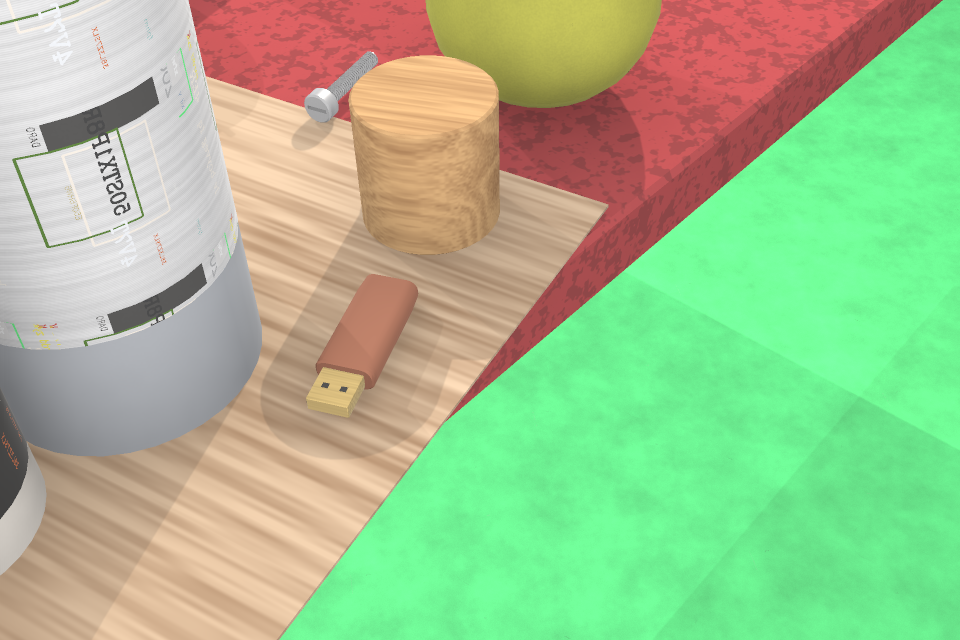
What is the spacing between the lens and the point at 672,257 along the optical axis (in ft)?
4.998

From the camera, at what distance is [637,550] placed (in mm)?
1178

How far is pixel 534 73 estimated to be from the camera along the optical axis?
0.358 metres

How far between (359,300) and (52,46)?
12.4cm

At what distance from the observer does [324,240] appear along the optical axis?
0.343 meters

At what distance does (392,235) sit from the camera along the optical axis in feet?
1.096

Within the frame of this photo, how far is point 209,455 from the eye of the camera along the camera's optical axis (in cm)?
28.2

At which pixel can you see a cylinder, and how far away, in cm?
(427, 153), 30.9 cm

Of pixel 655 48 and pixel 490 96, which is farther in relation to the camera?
pixel 655 48

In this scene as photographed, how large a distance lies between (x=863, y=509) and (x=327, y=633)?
0.604 metres

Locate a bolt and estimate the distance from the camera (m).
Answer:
[329, 98], 0.384 m

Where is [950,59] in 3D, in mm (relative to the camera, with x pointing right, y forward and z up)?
(818, 1882, 453)

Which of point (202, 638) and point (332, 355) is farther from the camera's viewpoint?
point (332, 355)

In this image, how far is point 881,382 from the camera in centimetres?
134.6

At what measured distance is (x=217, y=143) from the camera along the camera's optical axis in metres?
0.264

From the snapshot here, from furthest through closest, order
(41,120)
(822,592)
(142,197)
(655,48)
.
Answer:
(822,592) > (655,48) > (142,197) > (41,120)

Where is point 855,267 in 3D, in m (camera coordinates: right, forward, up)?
(0.520, 1.500, 0.073)

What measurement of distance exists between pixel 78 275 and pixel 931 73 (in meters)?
1.872

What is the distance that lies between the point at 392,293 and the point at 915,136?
1.605 m
